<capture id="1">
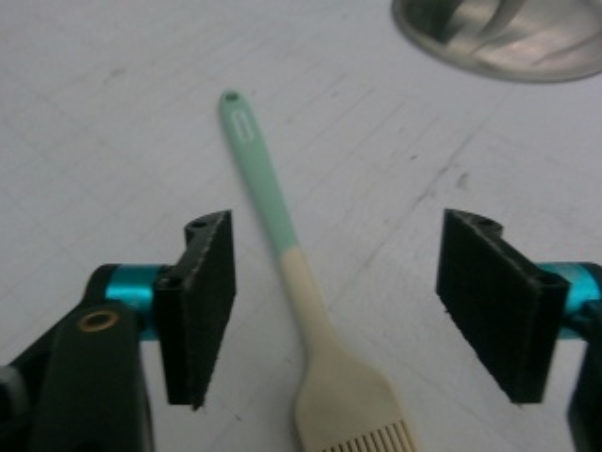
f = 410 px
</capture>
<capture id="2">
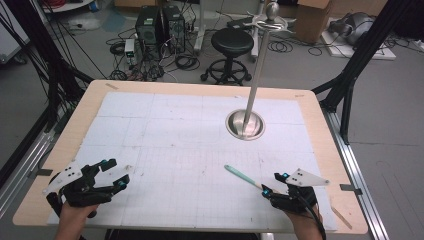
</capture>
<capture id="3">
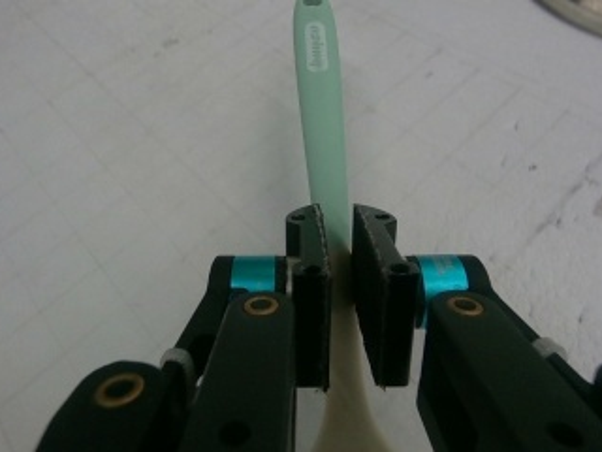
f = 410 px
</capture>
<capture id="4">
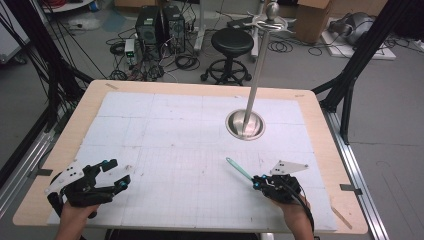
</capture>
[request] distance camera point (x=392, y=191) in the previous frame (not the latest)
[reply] I'd say 0.147 m.
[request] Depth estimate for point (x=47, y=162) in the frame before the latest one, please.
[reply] It's roughly 0.169 m from the lens.
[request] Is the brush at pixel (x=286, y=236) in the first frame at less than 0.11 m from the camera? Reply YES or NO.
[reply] NO.
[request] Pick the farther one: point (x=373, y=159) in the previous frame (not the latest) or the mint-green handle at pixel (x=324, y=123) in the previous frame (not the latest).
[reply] Point (x=373, y=159) in the previous frame (not the latest) is the farther one.
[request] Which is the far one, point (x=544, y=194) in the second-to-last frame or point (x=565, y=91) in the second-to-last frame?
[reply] I'd go with point (x=565, y=91) in the second-to-last frame.
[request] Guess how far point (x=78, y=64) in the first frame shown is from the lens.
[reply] It's roughly 0.238 m from the lens.
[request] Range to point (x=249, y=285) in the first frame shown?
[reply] Looks like 0.153 m.
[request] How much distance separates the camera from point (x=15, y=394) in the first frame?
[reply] That's 0.060 m.
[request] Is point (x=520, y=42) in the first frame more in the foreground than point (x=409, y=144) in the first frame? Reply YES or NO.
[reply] NO.
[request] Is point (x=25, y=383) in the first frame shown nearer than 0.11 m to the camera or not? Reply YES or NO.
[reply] YES.
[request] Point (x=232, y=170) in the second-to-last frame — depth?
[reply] Depth: 0.158 m.
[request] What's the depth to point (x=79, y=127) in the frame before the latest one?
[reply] Looks like 0.179 m.
